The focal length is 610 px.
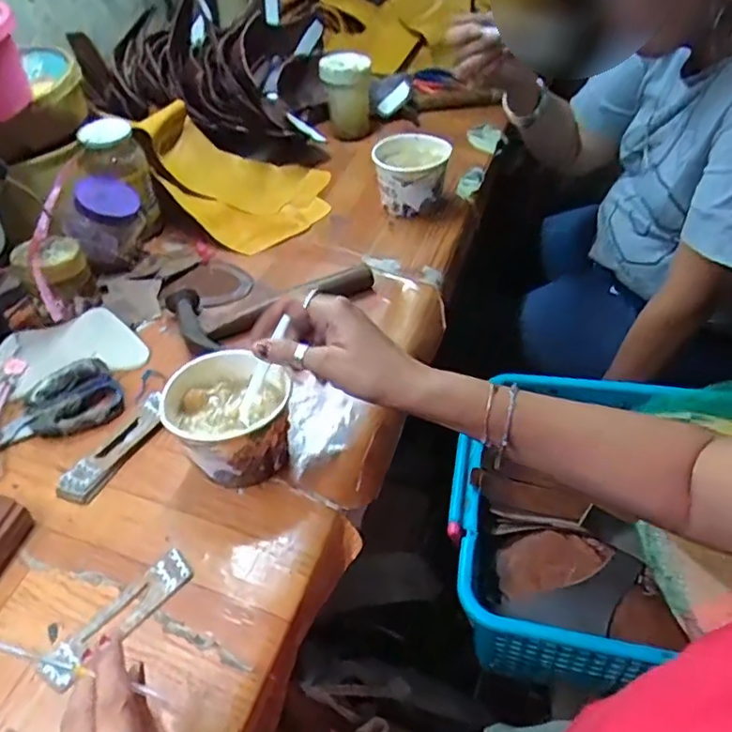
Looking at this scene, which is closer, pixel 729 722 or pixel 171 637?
pixel 729 722

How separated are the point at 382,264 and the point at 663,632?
473 millimetres

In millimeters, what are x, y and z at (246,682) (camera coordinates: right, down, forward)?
(-77, 205, 397)

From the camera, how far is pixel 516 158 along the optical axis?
3.093 feet

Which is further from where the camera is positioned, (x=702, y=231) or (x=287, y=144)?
(x=287, y=144)

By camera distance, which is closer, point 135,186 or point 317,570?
point 317,570

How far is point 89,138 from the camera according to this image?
28.76 inches

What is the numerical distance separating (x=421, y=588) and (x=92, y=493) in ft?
1.827

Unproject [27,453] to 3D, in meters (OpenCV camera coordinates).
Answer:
(-0.300, 0.078, 0.545)

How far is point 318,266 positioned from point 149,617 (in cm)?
43.1

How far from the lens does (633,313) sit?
2.930 ft

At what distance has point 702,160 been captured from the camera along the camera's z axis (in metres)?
0.639

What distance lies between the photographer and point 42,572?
459mm

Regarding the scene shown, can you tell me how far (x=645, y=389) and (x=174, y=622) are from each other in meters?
0.540

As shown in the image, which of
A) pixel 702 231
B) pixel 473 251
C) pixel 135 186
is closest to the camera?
pixel 702 231

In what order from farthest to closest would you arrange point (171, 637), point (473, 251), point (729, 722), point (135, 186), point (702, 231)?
1. point (473, 251)
2. point (135, 186)
3. point (702, 231)
4. point (171, 637)
5. point (729, 722)

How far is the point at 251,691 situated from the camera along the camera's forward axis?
39.5 cm

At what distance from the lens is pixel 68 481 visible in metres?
0.511

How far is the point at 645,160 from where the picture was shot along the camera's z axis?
2.532 ft

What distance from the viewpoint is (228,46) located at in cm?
95.6

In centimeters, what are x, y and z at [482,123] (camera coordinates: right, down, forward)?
(19.0, -39.5, 100.0)

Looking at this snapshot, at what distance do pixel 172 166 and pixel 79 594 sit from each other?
1.857 ft

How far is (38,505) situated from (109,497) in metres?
0.057
